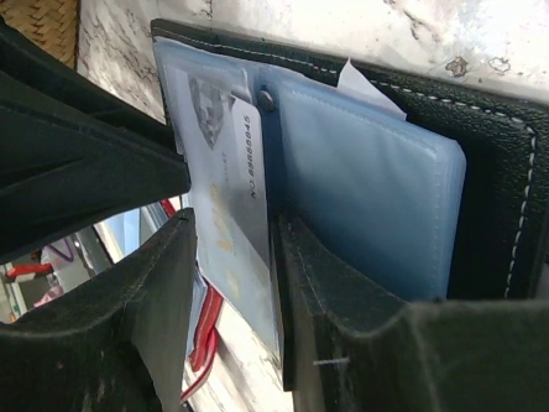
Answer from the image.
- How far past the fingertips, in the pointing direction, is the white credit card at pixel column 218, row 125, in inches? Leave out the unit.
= 0.8
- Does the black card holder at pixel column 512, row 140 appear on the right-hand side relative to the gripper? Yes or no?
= yes
